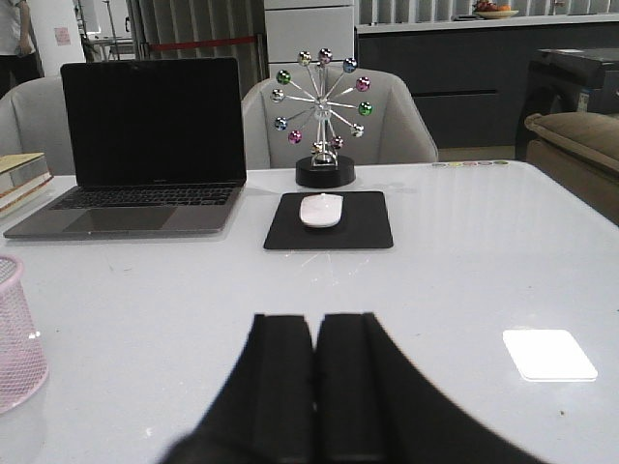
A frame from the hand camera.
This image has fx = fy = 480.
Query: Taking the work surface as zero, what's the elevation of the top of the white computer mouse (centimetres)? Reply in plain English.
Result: The top of the white computer mouse is 2.6 cm above the work surface.
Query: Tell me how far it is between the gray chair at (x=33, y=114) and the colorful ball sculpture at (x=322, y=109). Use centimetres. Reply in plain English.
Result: Measured in 3D, the distance from the gray chair at (x=33, y=114) to the colorful ball sculpture at (x=322, y=109) is 80.5 cm.
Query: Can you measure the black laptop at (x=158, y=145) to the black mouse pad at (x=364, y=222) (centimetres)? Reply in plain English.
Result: The black laptop at (x=158, y=145) and the black mouse pad at (x=364, y=222) are 39.6 cm apart.
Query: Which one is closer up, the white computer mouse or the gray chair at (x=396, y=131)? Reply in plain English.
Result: When the white computer mouse and the gray chair at (x=396, y=131) are compared by distance to the camera, the closer is the white computer mouse.
